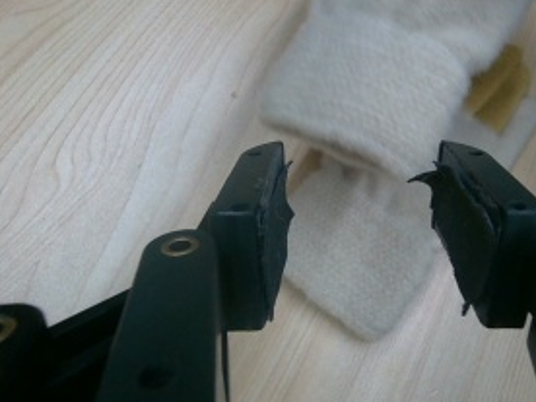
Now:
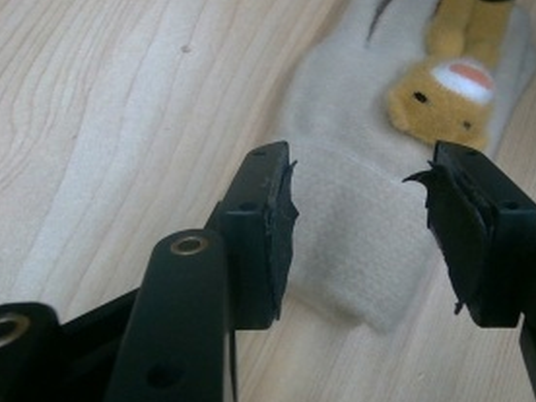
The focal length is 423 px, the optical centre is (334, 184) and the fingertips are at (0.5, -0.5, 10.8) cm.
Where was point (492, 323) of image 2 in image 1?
[499, 325]
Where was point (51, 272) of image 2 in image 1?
[114, 280]
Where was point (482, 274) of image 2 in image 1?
[489, 275]
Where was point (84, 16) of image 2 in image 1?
[152, 65]
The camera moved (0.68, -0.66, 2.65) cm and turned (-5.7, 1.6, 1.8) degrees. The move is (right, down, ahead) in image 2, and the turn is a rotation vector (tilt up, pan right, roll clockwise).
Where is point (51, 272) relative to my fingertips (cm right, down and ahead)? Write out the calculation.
Match in image 1: (114, 280)
Lens distortion: small
Corrected for the turn = (114, 280) rotated by (5.7, -1.6, -1.8) degrees = (105, 245)
Parallax in x = 105 - 51 = 54 px
Pixels from centre = 105 - 334 = -229 px
Depth = (focal length * move right - pixels from centre * move ahead) / parallax = (423 * 0.68 - (-229) * 2.65) / 54 = (287.64 - (-606.85)) / 54 = 894.49 / 54 = 16.6 cm
Right of the camera = (x - centre x) * depth / focal length = (51 - 334) * 16.6 / 423 = -11.1 cm
Down from the camera = (y - centre y) * depth / focal length = (272 - 184) * 16.6 / 423 = 3.5 cm
From the fingertips = (right, down, depth) - fingertips = (-11.1, 3.5, 16.6) - (0.5, -0.5, 10.8) = (-11.6, 4.0, 5.8) cm
Would closing now pinch that exact spot? no
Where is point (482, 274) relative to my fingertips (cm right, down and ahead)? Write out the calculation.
Match in image 1: (489, 275)
Lens distortion: small
Corrected for the turn = (489, 275) rotated by (5.7, -1.6, -1.8) degrees = (475, 227)
Parallax in y = 227 - 274 = -47 px
Pixels from centre = 227 - 184 = 43 px
Depth = (focal length * move down - pixels from centre * move ahead) / parallax = (423 * (-0.66) - 43 * 2.65) / (-47) = (-279.18 - 113.95) / (-47) = -393.13 / (-47) = 8.4 cm
Right of the camera = (x - centre x) * depth / focal length = (482 - 334) * 8.4 / 423 = 2.9 cm
Down from the camera = (y - centre y) * depth / focal length = (274 - 184) * 8.4 / 423 = 1.8 cm
From the fingertips = (right, down, depth) - fingertips = (2.9, 1.8, 8.4) - (0.5, -0.5, 10.8) = (2.4, 2.3, -2.4) cm
Would closing now pinch that exact spot? maybe
